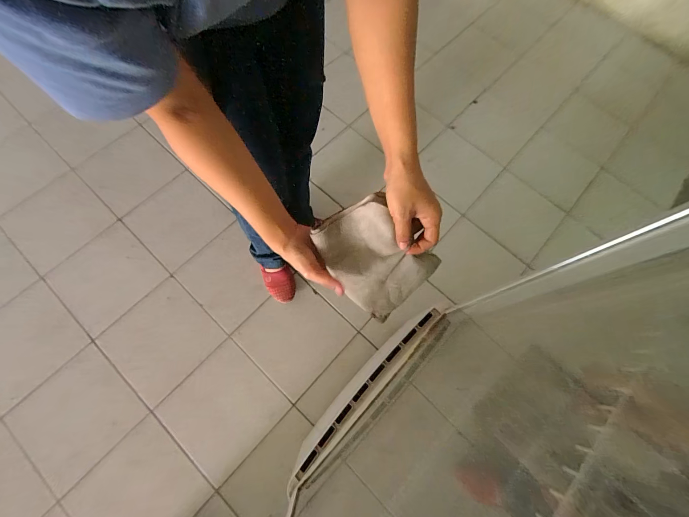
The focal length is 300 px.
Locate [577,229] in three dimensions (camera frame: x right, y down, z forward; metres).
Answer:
(0.916, -0.115, 1.197)

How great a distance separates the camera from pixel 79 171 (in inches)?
47.70

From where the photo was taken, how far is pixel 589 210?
4.040ft

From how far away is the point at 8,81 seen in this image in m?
1.271

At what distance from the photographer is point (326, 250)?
44.3cm

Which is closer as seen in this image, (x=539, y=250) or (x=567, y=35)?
(x=539, y=250)

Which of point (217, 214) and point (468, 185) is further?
point (468, 185)

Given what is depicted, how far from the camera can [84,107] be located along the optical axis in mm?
272

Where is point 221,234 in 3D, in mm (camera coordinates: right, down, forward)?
(-453, -90, 1123)

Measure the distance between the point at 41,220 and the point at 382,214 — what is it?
4.598ft

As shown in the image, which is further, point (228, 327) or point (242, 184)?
point (228, 327)

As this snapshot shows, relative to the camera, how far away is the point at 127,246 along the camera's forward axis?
1.086 metres

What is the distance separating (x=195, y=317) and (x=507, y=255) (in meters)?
1.176

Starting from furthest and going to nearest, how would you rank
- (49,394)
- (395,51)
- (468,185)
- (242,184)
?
(468,185), (49,394), (242,184), (395,51)

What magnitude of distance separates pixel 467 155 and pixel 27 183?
5.913 ft

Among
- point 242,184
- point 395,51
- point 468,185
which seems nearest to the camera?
point 395,51

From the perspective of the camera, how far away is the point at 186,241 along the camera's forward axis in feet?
3.648

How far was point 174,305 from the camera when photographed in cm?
104.3

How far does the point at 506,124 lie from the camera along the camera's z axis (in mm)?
1412

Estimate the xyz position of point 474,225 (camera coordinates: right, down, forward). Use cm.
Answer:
(54.0, -13.8, 126.1)

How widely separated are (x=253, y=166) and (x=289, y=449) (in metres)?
0.825

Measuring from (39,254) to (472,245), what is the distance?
1630 mm

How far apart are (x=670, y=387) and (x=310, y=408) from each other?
84.1 centimetres
